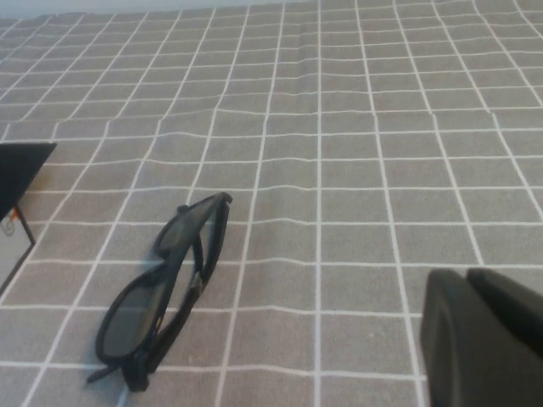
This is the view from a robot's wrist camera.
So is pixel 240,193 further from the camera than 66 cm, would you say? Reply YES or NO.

NO

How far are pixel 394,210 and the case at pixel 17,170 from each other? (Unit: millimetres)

Around 267 mm, point to point.

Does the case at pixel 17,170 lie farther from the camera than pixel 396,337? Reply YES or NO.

YES

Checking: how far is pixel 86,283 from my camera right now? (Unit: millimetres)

Close to 323 mm.

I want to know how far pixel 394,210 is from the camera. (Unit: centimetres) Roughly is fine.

Pixel 394,210 sits about 36 cm away.

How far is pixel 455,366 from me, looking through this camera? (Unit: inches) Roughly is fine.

Roughly 3 in.

